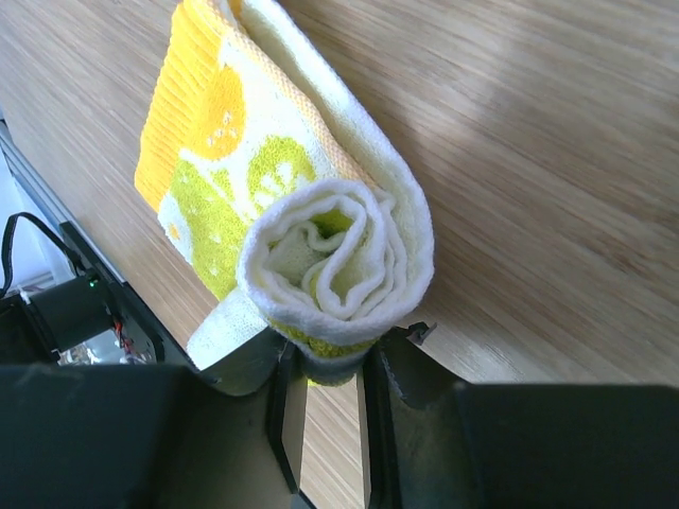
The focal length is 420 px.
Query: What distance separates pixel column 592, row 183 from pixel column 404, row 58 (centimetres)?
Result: The distance of pixel column 592, row 183 from pixel column 404, row 58 is about 5.4 centimetres.
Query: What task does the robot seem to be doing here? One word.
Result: Folding
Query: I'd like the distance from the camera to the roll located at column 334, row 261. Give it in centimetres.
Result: The camera sees the roll located at column 334, row 261 at a depth of 10.0 centimetres.
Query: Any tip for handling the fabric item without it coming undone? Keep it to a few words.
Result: Keep the rolled end pinched
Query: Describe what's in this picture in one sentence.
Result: A black gripper is holding the bunched-up end of a white, yellow and green patterned towel over a wood-grain surface, with some black hardware and a cable off to the left.
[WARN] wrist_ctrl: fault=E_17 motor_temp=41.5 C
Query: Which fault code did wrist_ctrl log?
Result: The logged fault code is E_17.
